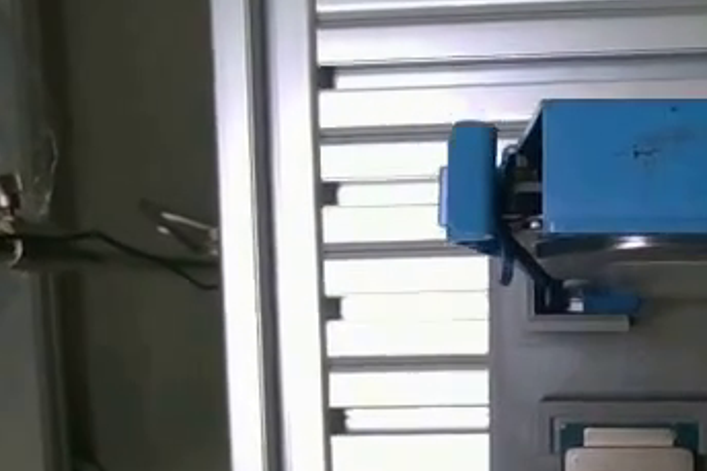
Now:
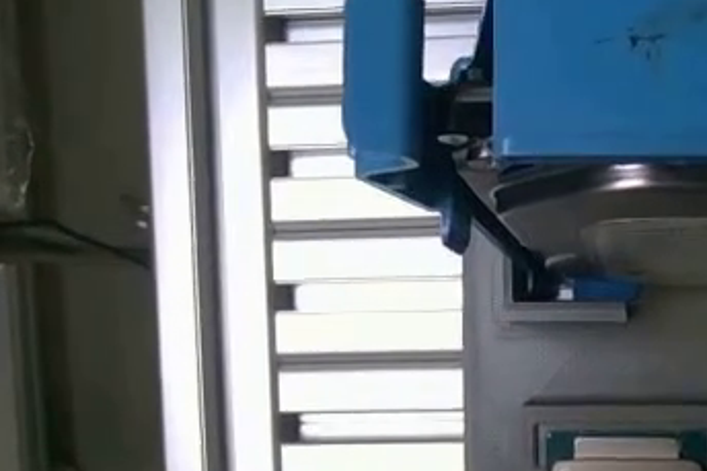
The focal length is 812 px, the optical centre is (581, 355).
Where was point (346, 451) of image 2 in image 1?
[388, 441]
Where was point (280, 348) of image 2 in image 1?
[330, 352]
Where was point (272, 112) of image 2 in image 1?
[323, 149]
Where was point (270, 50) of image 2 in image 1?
[322, 96]
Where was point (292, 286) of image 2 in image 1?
[340, 299]
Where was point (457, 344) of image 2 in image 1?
[484, 349]
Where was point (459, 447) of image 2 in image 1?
[485, 437]
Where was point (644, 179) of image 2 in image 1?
[643, 242]
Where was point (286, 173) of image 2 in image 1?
[335, 202]
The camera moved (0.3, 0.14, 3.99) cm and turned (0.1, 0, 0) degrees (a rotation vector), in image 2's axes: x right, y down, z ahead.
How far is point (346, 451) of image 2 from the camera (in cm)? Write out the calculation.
Match in image 1: (388, 441)
Lens distortion: small
Corrected for the turn = (388, 441) rotated by (-0.1, 0, 0) degrees = (388, 442)
Disparity in x = 388 - 346 = 42 px
Pixels from centre = 388 - 581 = -193 px
Depth = (focal length · move right - pixels from centre · move ahead) / disparity = (812 · 0.3 - (-193) · 3.99) / 42 = (243.6 - (-770.07)) / 42 = 1013.67 / 42 = 24.1 cm
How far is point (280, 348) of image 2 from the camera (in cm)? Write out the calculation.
Match in image 1: (330, 352)
Lens distortion: small
Corrected for the turn = (330, 352) rotated by (-0.1, 0, 0) degrees = (330, 353)
Disparity in x = 330 - 280 = 50 px
Pixels from centre = 330 - 581 = -251 px
Depth = (focal length · move right - pixels from centre · move ahead) / disparity = (812 · 0.3 - (-251) · 3.99) / 50 = (243.6 - (-1001.49)) / 50 = 1245.09 / 50 = 24.9 cm
